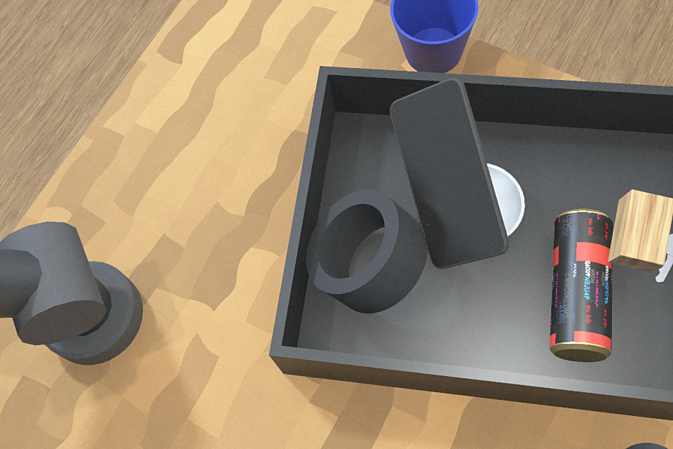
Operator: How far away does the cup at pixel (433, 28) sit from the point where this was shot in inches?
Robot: 35.0 inches
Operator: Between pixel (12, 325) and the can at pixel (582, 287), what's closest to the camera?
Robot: the can at pixel (582, 287)
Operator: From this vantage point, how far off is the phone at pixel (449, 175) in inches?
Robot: 27.7 inches
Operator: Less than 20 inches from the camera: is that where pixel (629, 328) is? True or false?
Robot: false
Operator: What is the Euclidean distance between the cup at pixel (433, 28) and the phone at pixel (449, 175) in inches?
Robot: 10.1 inches
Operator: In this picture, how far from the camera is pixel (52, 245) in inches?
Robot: 26.9 inches
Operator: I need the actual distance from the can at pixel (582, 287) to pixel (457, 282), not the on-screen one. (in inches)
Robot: 4.8 inches
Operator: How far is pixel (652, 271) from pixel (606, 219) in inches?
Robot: 3.0 inches
